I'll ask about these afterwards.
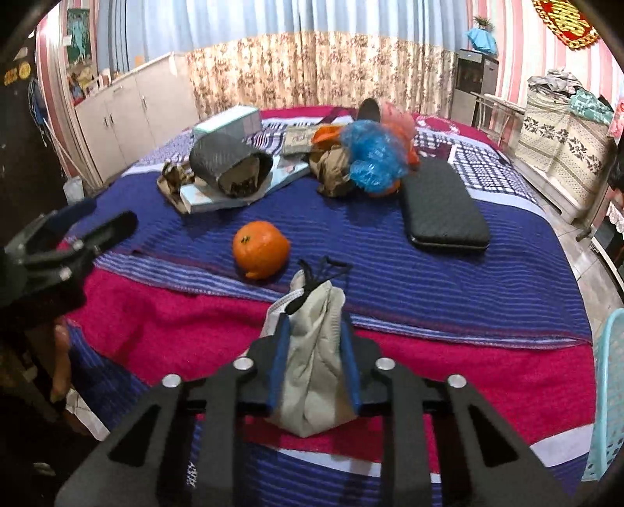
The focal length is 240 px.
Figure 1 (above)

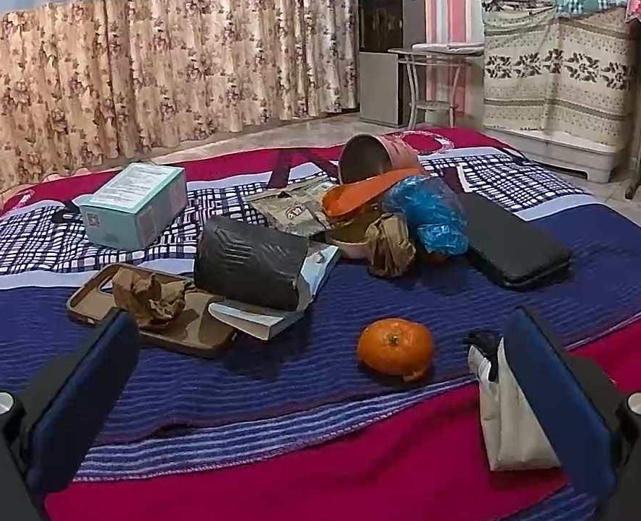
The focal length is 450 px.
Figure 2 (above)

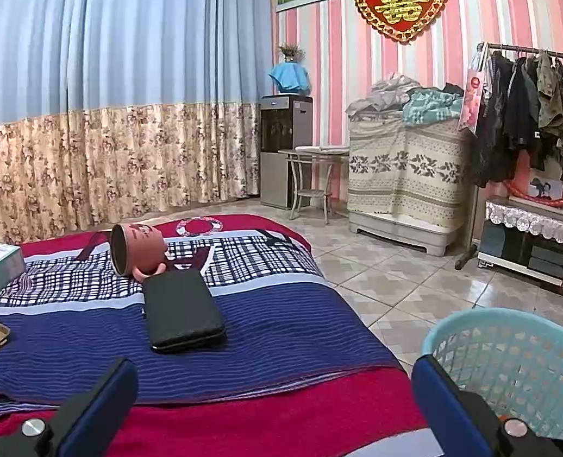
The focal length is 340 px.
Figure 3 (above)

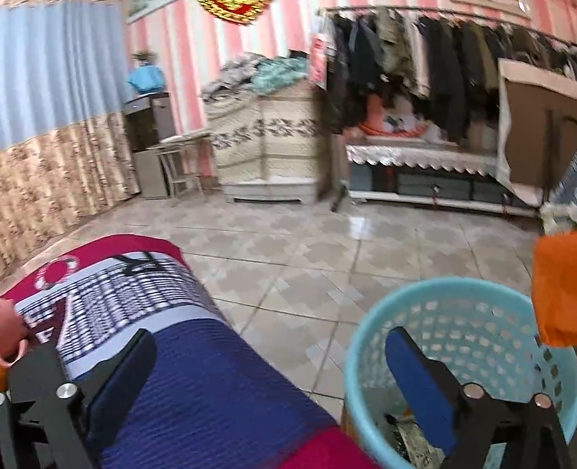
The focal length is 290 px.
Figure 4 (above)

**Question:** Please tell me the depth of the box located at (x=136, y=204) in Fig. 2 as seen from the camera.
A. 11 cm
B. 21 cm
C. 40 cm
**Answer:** C. 40 cm

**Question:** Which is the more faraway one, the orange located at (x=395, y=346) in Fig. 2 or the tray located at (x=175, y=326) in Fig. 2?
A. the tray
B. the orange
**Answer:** A. the tray

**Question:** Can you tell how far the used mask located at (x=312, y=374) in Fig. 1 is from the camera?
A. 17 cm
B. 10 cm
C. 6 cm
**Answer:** B. 10 cm

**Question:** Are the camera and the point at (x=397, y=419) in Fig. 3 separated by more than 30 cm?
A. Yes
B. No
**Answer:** B. No

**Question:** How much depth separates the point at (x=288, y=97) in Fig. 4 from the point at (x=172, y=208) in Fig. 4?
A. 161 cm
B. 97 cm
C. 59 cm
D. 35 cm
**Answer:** C. 59 cm

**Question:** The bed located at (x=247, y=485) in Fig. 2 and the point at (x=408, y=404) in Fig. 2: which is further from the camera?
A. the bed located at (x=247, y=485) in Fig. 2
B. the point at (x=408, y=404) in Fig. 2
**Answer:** B. the point at (x=408, y=404) in Fig. 2

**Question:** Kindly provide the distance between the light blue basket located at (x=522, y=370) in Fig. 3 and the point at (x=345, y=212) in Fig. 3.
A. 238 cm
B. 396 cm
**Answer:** A. 238 cm

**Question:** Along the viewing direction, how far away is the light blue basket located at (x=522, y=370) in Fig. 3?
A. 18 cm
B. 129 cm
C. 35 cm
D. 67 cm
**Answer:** C. 35 cm

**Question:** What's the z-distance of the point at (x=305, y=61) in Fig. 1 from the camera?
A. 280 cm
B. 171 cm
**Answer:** B. 171 cm

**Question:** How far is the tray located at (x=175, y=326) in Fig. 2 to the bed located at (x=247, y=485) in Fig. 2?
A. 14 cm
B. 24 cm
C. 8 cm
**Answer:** A. 14 cm

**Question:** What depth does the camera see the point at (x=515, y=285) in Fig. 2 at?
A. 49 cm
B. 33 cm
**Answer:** B. 33 cm

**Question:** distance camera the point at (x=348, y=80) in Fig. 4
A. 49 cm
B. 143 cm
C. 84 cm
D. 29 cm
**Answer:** B. 143 cm

